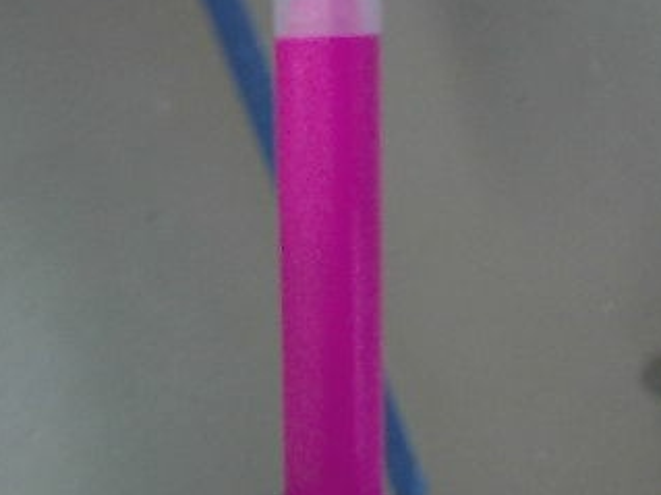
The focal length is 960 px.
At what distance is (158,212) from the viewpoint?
27.4cm

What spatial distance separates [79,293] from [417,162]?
0.11 m

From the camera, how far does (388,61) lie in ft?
0.86

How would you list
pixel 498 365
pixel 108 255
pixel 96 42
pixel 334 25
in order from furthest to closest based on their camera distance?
1. pixel 498 365
2. pixel 108 255
3. pixel 96 42
4. pixel 334 25

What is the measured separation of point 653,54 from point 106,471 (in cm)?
20.4

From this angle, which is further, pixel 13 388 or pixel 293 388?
pixel 13 388

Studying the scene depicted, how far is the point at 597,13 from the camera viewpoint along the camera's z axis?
0.861ft

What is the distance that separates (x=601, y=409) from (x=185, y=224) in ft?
0.46

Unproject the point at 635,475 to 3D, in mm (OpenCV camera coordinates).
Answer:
(96, 72, 315)

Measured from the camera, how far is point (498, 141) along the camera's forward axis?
10.77 inches

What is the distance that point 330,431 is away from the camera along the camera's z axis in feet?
0.47

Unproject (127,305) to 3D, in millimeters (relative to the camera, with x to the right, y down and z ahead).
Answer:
(-60, 17, 284)

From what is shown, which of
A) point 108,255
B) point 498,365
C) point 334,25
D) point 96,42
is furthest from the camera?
point 498,365

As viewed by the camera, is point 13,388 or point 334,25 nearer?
point 334,25

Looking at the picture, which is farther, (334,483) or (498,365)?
(498,365)

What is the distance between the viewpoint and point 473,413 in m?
0.30

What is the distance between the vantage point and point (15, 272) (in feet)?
0.91

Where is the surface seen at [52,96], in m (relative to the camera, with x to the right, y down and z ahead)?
(-0.077, -0.042, 0.260)

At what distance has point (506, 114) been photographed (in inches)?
10.66

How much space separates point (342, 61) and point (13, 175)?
0.534ft

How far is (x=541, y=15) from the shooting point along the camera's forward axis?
0.858 ft

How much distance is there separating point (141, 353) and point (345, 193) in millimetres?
169
